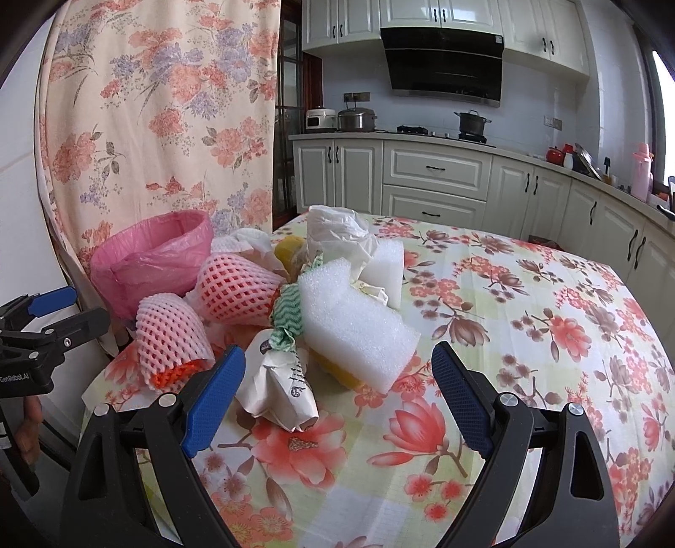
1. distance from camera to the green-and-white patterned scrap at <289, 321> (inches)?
~7.9 in
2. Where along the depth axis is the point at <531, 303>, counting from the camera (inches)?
~11.5 in
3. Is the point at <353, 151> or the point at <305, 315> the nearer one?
the point at <305, 315>
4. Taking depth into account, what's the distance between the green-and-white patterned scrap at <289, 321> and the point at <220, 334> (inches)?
~4.9 in
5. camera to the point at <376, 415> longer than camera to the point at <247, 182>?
nope
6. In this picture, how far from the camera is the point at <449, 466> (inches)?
~5.6 in
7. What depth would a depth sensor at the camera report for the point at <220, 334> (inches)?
~10.7 in
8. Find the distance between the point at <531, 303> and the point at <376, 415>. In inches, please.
~10.8 in
